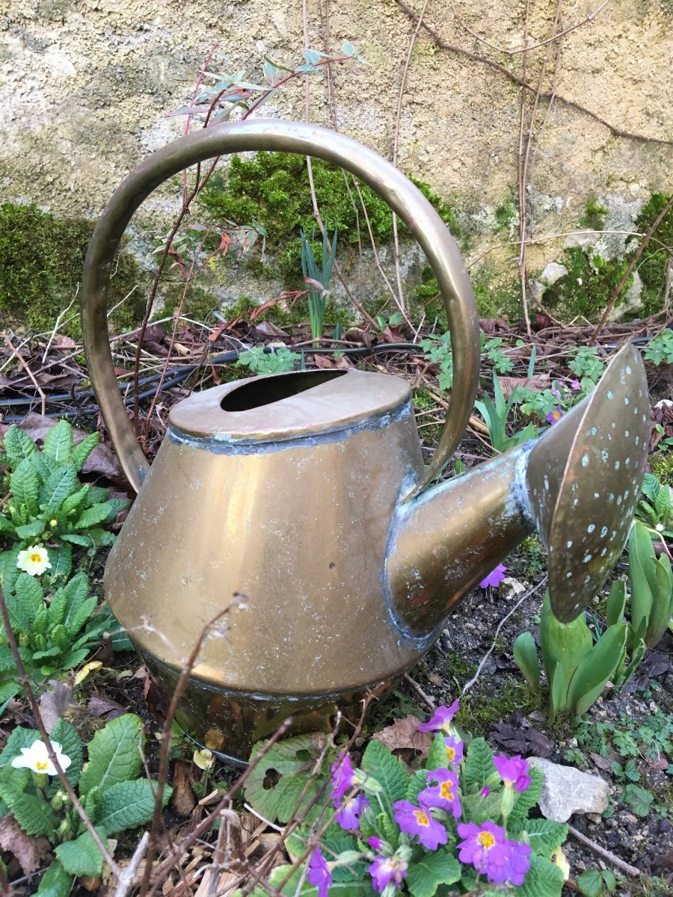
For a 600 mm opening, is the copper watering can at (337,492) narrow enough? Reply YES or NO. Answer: YES
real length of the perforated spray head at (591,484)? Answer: About 163 mm
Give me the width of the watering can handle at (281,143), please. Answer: About 263 mm
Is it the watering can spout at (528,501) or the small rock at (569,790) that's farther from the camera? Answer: The small rock
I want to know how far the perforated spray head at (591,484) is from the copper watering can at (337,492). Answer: About 168 mm
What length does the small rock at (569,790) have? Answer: About 67 mm
